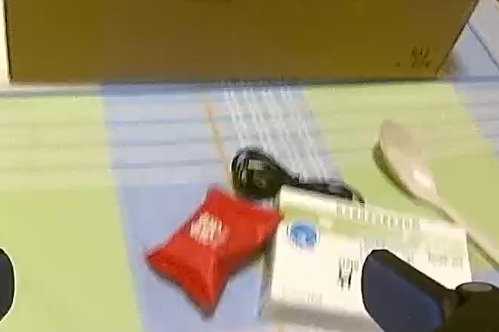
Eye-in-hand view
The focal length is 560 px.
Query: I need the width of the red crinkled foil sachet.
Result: Around 4.2 cm, I'd say.
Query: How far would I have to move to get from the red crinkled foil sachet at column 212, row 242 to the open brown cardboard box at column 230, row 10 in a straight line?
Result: Approximately 15.1 cm.
